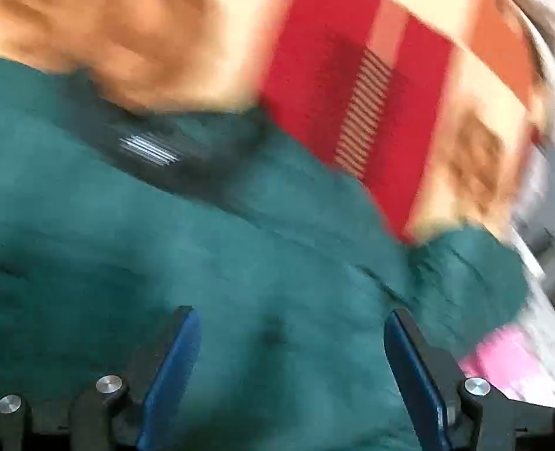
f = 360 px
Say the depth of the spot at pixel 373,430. Roughly 9.5 in from the viewpoint.
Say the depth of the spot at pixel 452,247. Roughly 13.5 in from the viewpoint.
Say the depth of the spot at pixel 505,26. Roughly 16.4 in from the viewpoint.
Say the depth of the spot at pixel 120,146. Roughly 8.4 in from the viewpoint.
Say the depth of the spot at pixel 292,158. Roughly 12.0 in from the viewpoint.
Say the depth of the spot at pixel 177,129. Roughly 10.4 in from the viewpoint.
